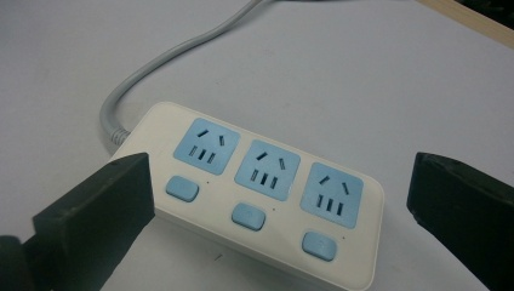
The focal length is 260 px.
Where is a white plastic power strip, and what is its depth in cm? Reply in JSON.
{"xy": [290, 207], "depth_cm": 15.3}
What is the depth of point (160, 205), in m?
0.148
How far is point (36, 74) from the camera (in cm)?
22.5
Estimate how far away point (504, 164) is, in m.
0.215
